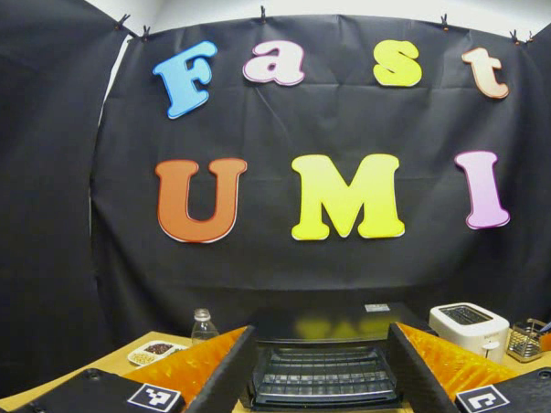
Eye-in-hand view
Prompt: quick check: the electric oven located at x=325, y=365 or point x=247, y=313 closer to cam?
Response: Between point x=247, y=313 and the electric oven located at x=325, y=365, the nearer to the camera turns out to be the electric oven located at x=325, y=365.

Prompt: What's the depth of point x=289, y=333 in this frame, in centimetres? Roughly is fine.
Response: From the lens, point x=289, y=333 is about 43 centimetres away.

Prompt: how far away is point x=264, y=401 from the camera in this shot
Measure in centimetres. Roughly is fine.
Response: Seen from the camera, point x=264, y=401 lies at a depth of 39 centimetres.

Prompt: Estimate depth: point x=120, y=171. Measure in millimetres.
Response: Relative to the camera, point x=120, y=171 sits at a depth of 905 millimetres.

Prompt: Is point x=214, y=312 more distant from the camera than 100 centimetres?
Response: no

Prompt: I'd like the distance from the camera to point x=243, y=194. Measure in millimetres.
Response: The camera sees point x=243, y=194 at a depth of 878 millimetres.

